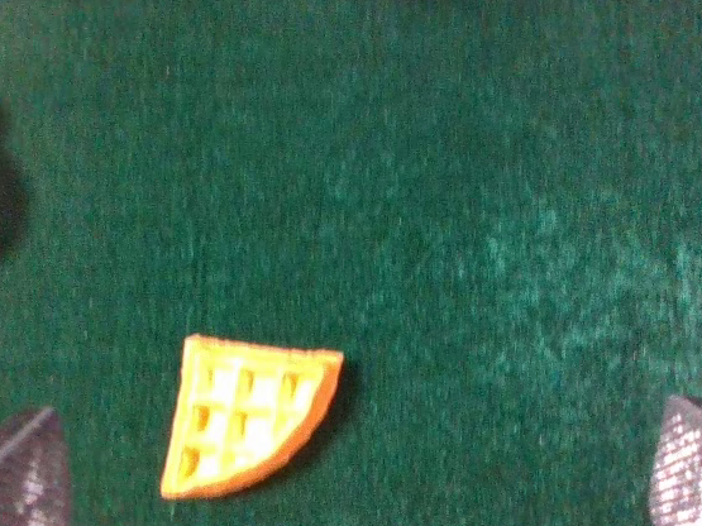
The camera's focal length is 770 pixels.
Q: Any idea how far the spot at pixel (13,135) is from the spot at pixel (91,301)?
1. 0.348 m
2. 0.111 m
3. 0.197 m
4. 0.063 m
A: 2. 0.111 m
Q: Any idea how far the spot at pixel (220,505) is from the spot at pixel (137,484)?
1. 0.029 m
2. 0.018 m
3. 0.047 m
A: 3. 0.047 m
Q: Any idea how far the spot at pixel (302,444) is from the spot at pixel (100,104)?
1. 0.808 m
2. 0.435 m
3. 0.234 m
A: 3. 0.234 m
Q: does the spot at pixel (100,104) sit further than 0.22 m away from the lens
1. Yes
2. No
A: 1. Yes
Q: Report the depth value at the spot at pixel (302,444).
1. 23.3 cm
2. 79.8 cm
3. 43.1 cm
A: 3. 43.1 cm
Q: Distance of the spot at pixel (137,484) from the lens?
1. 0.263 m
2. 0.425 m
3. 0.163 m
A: 2. 0.425 m
